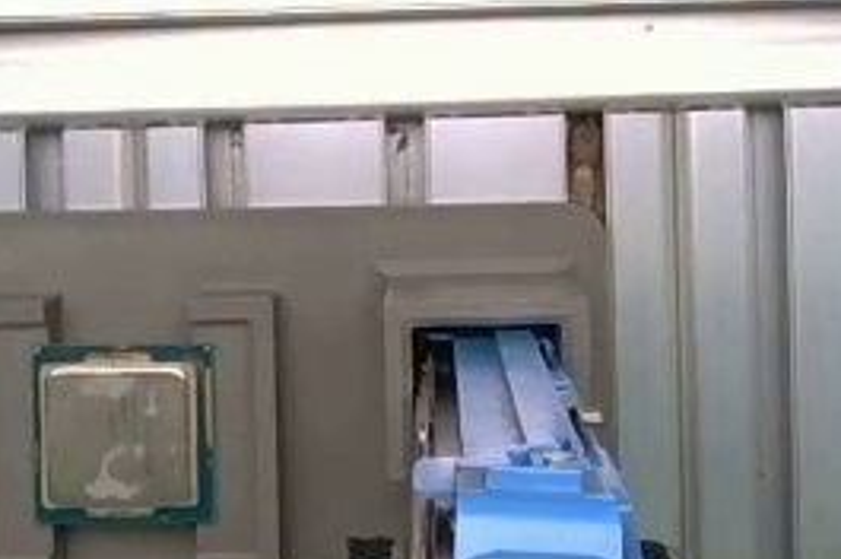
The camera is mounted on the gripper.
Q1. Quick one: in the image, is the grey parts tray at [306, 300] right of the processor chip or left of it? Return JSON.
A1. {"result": "right"}

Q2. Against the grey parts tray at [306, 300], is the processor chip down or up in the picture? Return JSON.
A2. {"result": "down"}

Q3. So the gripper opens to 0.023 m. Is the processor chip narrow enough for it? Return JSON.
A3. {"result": false}

